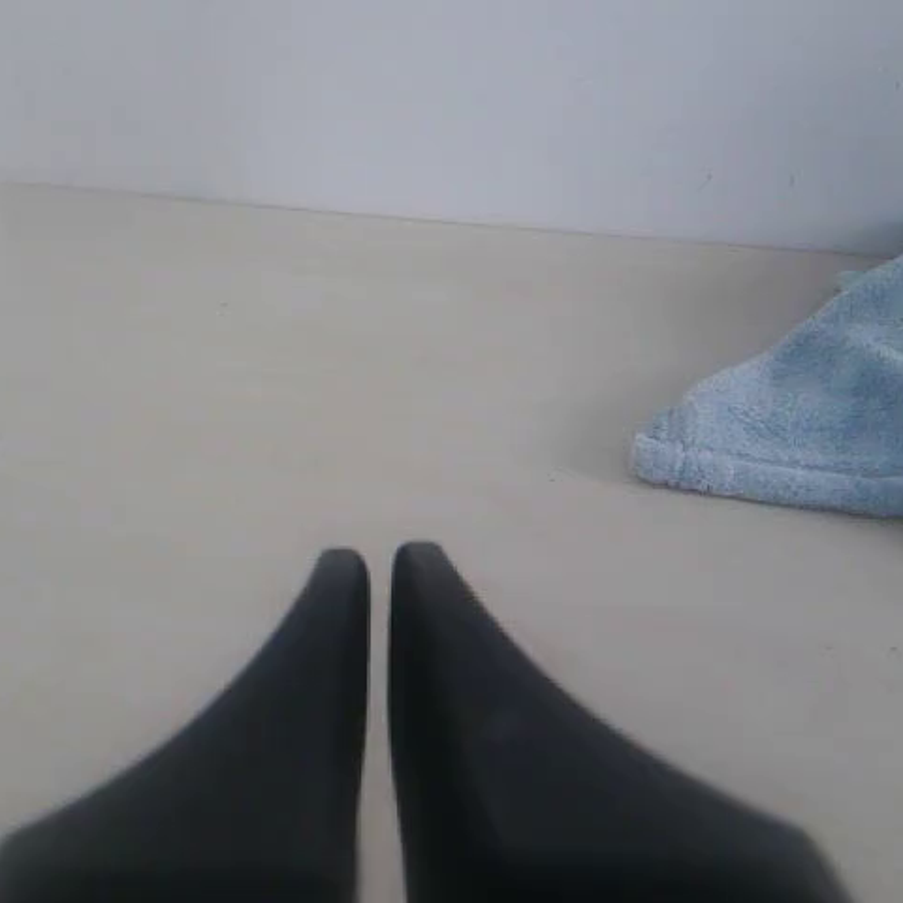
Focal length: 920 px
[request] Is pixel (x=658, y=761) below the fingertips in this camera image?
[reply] yes
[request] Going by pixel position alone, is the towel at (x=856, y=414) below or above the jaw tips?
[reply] above
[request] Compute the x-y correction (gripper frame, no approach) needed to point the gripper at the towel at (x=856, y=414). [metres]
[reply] 0.23 metres right and 0.09 metres down
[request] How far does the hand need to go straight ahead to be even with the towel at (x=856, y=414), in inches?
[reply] approx. 13 inches
